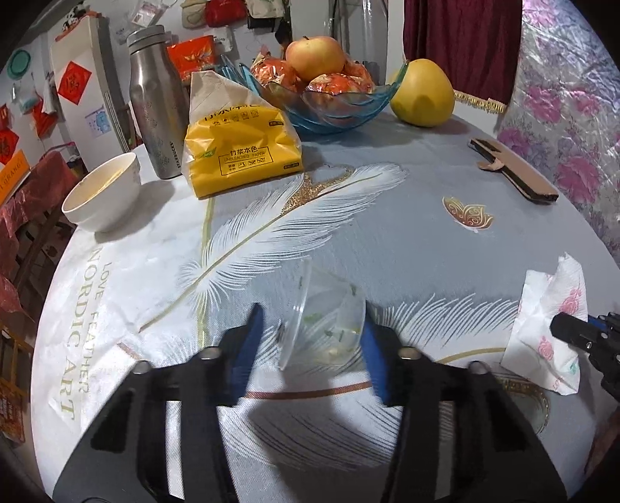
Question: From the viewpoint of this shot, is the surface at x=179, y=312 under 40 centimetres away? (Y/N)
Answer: Y

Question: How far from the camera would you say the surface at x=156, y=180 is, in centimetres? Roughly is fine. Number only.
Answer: 27

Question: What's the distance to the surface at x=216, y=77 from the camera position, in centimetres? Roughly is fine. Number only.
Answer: 19

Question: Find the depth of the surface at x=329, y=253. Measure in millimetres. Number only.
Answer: 175

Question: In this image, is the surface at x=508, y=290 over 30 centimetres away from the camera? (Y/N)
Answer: N

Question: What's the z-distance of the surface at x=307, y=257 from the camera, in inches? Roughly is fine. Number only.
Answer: 7

